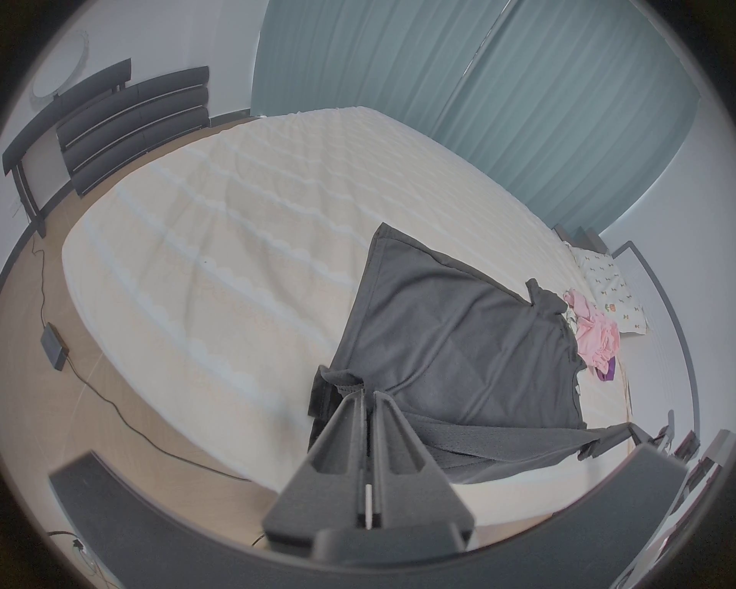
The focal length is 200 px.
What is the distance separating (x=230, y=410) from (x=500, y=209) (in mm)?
930

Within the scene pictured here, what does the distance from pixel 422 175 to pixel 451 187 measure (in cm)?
11.4

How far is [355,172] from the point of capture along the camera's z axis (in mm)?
393

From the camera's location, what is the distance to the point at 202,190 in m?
0.231

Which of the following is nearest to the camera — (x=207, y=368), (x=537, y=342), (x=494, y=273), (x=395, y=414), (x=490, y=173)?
(x=395, y=414)

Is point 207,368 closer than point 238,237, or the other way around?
point 207,368

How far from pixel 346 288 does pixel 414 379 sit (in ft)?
0.415

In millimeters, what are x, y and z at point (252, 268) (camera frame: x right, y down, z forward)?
(-127, -29, 200)

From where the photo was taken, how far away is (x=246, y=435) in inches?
4.97

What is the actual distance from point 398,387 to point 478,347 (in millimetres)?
143

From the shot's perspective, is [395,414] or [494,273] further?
[494,273]

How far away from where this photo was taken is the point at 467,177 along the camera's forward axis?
0.718 m

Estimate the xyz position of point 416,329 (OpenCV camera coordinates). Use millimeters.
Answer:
(57, 40, 229)

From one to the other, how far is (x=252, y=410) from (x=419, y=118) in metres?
1.672

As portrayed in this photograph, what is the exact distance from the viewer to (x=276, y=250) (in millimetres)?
226

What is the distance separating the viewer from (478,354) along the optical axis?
9.57 inches

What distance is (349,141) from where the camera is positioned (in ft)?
1.621

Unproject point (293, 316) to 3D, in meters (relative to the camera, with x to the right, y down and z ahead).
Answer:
(-0.074, 0.021, 0.191)

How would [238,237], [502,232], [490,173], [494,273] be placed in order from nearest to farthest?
[238,237] → [494,273] → [502,232] → [490,173]

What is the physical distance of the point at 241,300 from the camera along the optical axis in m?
0.181

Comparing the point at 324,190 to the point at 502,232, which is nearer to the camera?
the point at 324,190

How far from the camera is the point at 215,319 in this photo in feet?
0.536

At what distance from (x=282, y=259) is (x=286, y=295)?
0.051m
